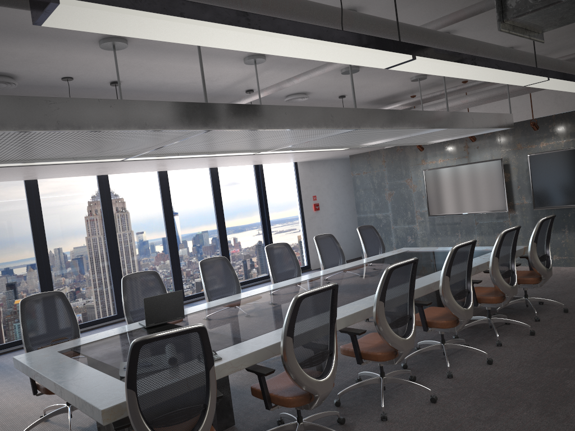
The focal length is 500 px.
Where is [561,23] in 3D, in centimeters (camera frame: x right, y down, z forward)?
(184, -129, 335)

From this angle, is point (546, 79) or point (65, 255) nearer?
point (546, 79)

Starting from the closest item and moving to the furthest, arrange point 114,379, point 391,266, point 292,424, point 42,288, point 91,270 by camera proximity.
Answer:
point 114,379 < point 292,424 < point 391,266 < point 42,288 < point 91,270

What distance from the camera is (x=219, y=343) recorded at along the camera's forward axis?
12.1ft

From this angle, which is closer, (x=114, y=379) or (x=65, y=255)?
(x=114, y=379)

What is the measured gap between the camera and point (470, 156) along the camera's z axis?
367 inches

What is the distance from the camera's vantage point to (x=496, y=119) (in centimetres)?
644

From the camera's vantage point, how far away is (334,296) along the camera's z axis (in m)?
3.33

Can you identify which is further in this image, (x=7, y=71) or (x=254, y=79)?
(x=254, y=79)

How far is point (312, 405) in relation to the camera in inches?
129

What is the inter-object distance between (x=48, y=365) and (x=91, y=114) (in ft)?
6.44

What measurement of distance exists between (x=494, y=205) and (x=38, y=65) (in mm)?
7530

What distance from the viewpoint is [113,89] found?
6121 mm

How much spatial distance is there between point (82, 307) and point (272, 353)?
19.2ft

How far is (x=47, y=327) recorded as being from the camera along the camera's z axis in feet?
14.9

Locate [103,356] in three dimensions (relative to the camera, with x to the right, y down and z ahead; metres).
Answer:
(-1.39, 1.06, 3.75)

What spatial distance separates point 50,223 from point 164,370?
6261mm

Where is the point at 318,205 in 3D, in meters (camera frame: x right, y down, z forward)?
(0.75, -0.24, 11.92)

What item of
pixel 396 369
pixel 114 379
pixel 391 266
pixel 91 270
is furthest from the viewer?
pixel 91 270

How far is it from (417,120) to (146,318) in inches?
132

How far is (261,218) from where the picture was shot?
10900mm

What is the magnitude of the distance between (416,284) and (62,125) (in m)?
3.44

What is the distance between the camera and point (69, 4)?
1.60 meters
